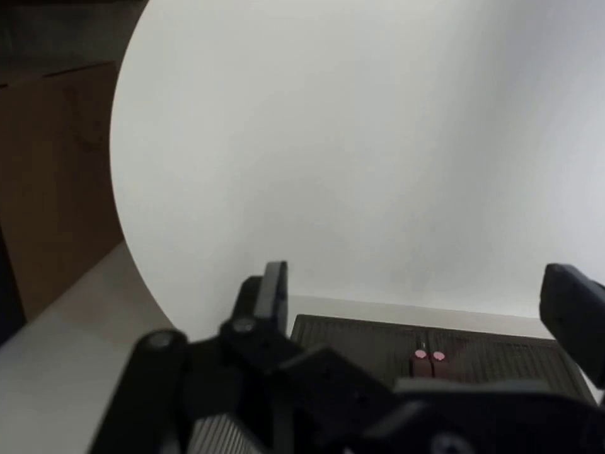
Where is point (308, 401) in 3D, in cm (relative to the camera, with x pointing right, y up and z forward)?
(0.1, -3.3, 8.7)

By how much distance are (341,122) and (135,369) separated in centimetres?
55.1

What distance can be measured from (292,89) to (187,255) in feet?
1.074

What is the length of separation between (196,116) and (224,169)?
8.4cm

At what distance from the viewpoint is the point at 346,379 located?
0.089 metres

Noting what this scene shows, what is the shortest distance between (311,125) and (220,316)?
1.245 feet

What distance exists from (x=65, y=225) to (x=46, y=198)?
0.104 metres

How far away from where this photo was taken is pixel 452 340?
657 mm

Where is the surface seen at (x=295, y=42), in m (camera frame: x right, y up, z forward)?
(-0.009, 0.232, 0.585)

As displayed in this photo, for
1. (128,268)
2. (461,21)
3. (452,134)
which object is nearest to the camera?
(461,21)

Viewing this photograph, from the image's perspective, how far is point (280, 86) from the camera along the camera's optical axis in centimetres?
61.3

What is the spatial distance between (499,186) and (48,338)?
1083 millimetres

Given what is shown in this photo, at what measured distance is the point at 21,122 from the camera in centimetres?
110.1

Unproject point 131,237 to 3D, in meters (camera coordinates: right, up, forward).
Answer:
(-0.281, -0.017, 0.779)

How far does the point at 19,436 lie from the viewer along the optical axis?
2.989 feet

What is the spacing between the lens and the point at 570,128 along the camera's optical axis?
562 mm

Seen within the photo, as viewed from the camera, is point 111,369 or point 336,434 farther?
point 111,369

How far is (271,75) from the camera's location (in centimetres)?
61.0

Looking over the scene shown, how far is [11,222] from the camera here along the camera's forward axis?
1.100 metres

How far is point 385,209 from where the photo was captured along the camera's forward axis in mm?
661

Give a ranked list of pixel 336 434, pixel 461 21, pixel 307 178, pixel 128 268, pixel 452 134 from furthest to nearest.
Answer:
pixel 128 268 → pixel 307 178 → pixel 452 134 → pixel 461 21 → pixel 336 434

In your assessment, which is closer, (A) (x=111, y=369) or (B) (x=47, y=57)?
(A) (x=111, y=369)
